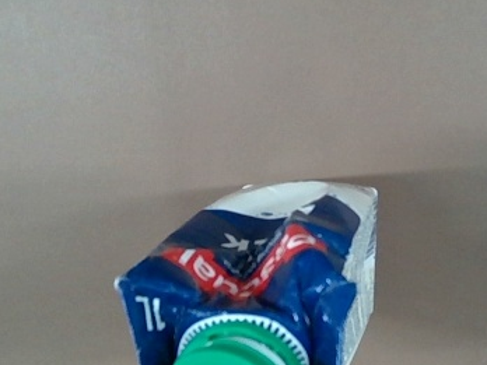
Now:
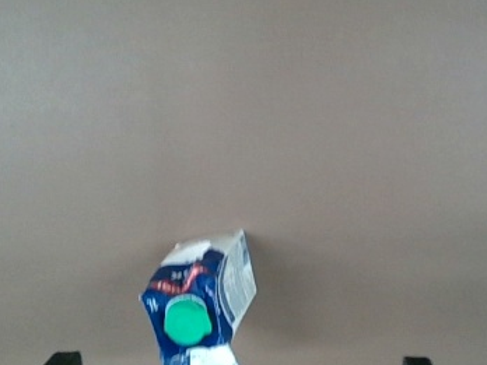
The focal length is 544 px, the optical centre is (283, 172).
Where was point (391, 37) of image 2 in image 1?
out of view
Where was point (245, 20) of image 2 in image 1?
out of view
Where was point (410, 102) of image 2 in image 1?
out of view
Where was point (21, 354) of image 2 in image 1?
out of view
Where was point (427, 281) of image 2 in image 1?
out of view
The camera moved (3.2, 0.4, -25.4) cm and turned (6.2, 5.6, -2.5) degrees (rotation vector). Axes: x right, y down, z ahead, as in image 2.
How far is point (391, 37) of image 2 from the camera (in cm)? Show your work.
Match in image 1: out of view, so can't triangulate
Depth by eye: about 56.0 cm
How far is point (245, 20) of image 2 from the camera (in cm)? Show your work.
Match in image 1: out of view, so can't triangulate
Depth by eye: about 56.0 cm
